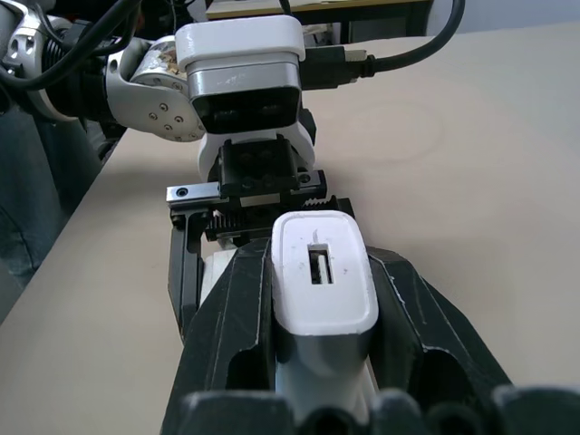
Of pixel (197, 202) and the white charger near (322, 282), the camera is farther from pixel (197, 202).
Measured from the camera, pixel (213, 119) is 14 cm away.
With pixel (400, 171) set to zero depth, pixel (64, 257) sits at -5 cm.
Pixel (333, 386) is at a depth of 8 cm.
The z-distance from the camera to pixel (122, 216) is 25 cm.
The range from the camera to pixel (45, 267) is 21 cm.
